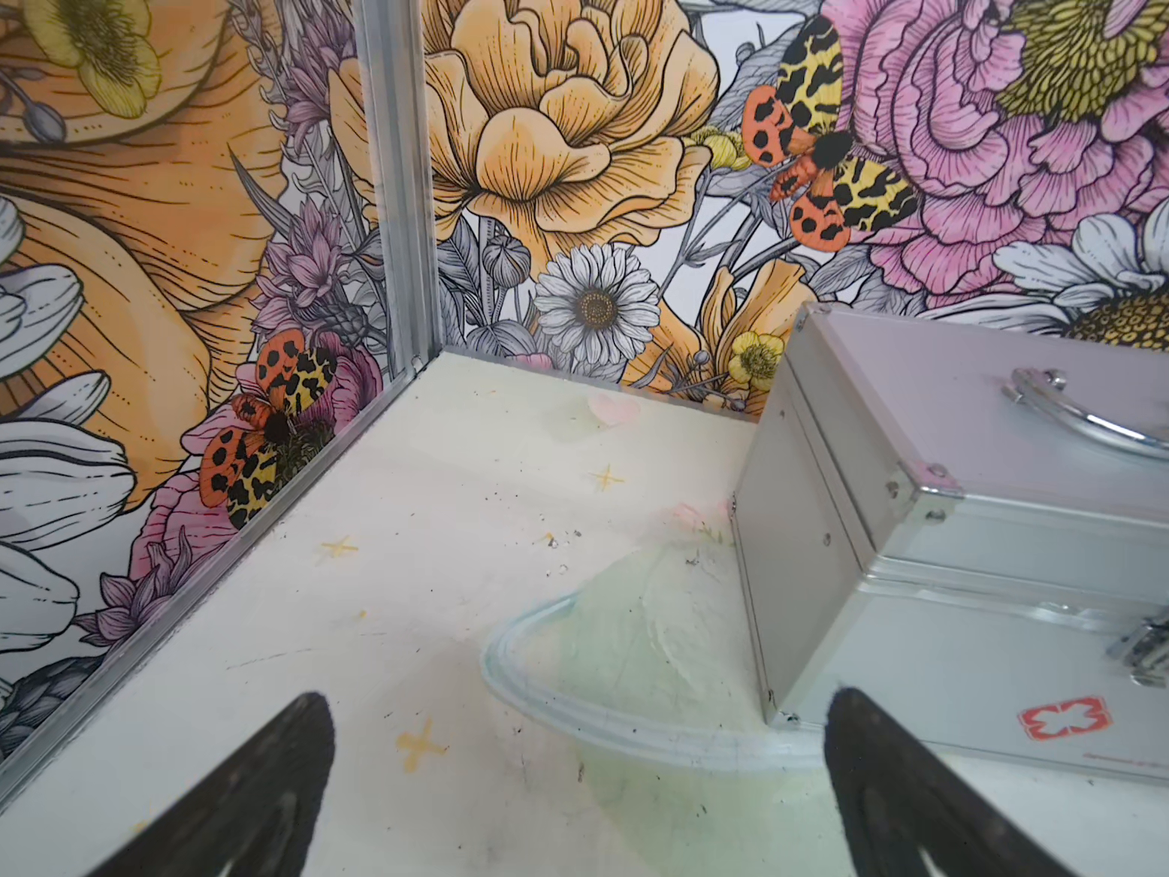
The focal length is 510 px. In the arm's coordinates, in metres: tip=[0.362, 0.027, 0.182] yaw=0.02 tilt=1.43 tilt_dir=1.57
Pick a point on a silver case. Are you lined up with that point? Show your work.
Silver case: pixel (963, 549)
Spot straight below the gripper: below the picture
Gap right in the picture ≈ 0.145 m
Gap up in the picture ≈ 0.079 m
Picture right, in the arm's axes = (cos(yaw), sin(yaw)) = (cos(0.02), sin(0.02)) = (1.000, 0.020)
Picture up, in the arm's axes = (-sin(yaw), cos(yaw)) = (-0.020, 1.000)
Move = gap right × picture right + gap up × picture up = 0.145 × (1.000, 0.020) + 0.079 × (-0.020, 1.000) = (0.143, 0.082) m
New position = tip + move = (0.362, 0.027) + (0.143, 0.082) = (0.505, 0.109) m
Length of the move = √(0.143² + 0.082²) = 0.165 m
Lined up (within 0.02 m)? 0.165 ≥ 0.02, so no
